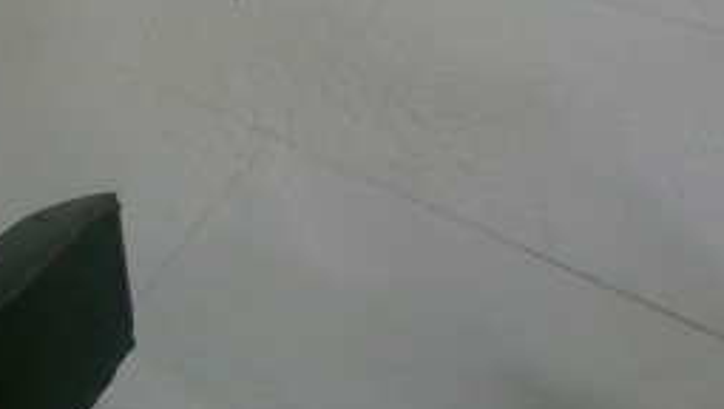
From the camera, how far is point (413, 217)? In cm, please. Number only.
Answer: 16.7
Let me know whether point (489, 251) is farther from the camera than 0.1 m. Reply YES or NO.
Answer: YES
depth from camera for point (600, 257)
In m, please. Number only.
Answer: 0.155
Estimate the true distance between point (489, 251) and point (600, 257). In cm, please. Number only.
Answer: 2.8
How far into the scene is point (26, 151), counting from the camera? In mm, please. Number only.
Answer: 196
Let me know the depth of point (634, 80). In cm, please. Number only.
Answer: 18.1
